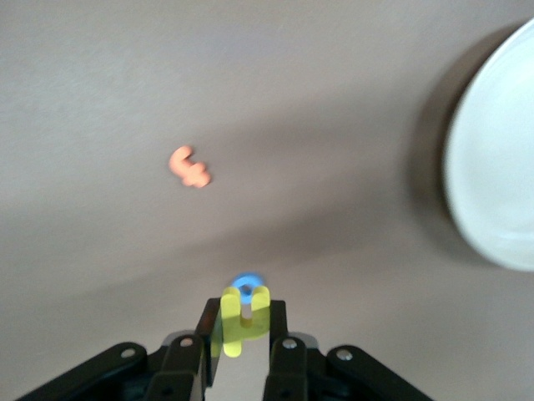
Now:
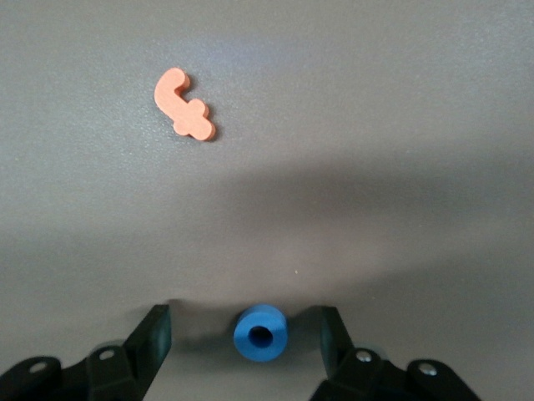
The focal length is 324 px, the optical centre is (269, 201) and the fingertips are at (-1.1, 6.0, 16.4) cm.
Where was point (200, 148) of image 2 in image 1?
[200, 190]
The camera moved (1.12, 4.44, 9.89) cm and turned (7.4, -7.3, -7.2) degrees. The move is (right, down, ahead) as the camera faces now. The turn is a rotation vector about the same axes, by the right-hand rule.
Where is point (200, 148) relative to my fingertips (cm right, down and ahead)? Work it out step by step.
In image 1: (200, 190)
Lens distortion: small
With the camera's turn undone = (200, 190) rotated by (-7.4, 7.3, 7.2) degrees = (241, 226)
Shift in y = 226 - 148 = 78 px
Pixels from centre = 226 - 201 = 25 px
Depth = (focal length · move down - pixels from centre · move ahead) / shift = (324 · 4.44 - 25 · 9.89) / 78 = (1438.56 - 247.25) / 78 = 1191.31 / 78 = 15.3 cm
Right of the camera = (x - centre x) · depth / focal length = (200 - 269) · 15.3 / 324 = -3.3 cm
Down from the camera = (y - centre y) · depth / focal length = (148 - 201) · 15.3 / 324 = -2.5 cm
From the fingertips = (right, down, depth) - fingertips = (-3.3, -2.5, 15.3) - (-1.1, 6.0, 16.4) = (-2.2, -8.5, -1.1) cm
Between the fingers? no
